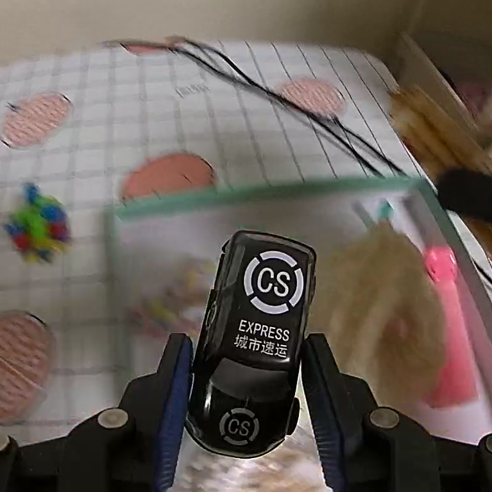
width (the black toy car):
1.1 in.
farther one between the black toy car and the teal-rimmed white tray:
The teal-rimmed white tray.
